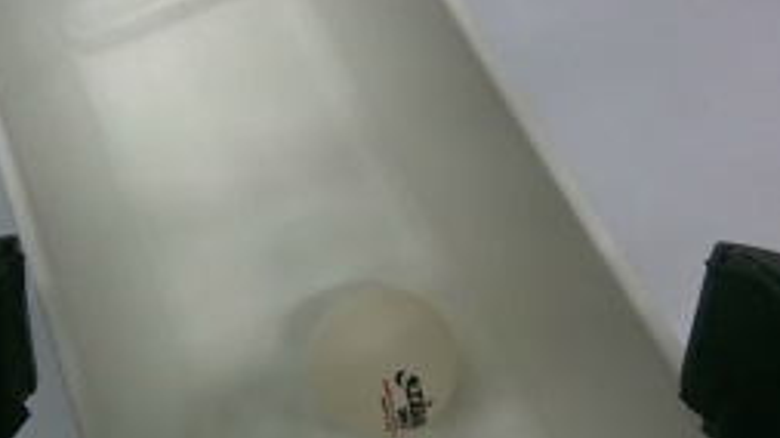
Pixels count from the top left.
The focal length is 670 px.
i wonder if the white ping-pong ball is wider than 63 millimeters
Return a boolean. False
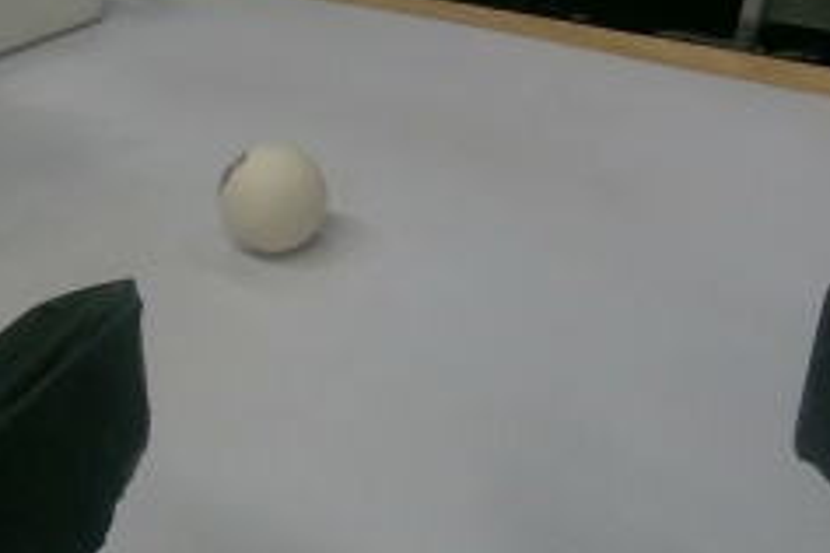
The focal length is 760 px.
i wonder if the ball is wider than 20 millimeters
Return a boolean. True
